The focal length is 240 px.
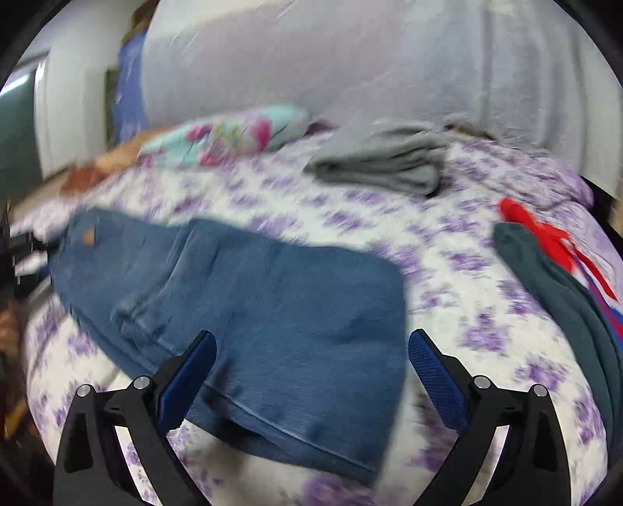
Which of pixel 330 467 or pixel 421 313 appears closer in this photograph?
pixel 330 467

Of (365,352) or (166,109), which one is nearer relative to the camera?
(365,352)

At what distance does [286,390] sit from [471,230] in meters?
0.330

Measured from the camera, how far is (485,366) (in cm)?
13.6

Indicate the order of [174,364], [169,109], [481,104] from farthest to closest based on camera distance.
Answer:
[169,109]
[481,104]
[174,364]

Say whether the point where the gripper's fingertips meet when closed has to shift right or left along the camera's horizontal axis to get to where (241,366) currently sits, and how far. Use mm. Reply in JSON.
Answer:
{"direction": "left", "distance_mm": 42}

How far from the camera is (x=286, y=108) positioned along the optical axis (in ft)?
2.198

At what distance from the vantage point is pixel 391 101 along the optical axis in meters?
0.590

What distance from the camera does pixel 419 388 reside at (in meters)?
0.129

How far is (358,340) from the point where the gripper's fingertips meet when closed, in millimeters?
25

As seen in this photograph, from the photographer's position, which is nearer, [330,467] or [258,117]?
[330,467]

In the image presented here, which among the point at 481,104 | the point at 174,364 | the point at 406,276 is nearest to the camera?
the point at 174,364

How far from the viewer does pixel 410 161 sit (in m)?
0.368

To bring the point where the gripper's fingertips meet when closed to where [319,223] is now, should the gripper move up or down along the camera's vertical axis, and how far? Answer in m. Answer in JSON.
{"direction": "up", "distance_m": 0.088}

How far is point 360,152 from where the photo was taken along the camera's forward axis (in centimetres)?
37.5

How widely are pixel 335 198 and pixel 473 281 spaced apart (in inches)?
9.15

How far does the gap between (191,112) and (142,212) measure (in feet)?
2.696

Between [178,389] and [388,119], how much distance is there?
2.655ft

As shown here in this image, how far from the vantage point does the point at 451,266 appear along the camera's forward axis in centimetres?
23.4

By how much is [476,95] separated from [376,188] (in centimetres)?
51.5

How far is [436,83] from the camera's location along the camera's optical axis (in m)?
0.481

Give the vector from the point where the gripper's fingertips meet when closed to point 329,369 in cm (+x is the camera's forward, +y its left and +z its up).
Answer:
(-1.2, -0.7, -1.8)

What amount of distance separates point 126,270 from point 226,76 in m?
0.922

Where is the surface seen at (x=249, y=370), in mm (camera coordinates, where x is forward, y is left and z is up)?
(120, 35, -58)

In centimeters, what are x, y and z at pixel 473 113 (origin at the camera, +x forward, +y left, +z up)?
(48.3, -47.5, 45.1)

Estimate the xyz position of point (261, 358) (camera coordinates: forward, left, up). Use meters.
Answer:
(0.125, 0.029, -0.052)

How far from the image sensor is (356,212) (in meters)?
0.316
